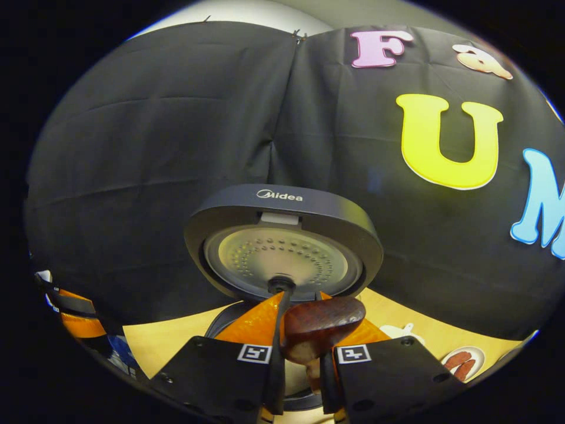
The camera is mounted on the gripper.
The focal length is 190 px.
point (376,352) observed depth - 5 cm
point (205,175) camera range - 80 cm
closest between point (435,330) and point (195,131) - point (435,330)
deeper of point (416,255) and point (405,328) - point (416,255)
